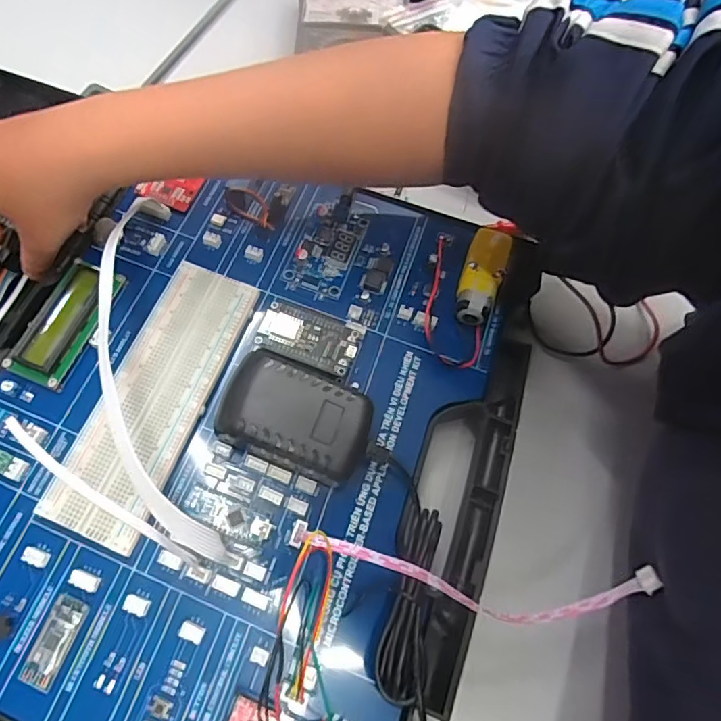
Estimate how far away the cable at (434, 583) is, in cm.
25.8
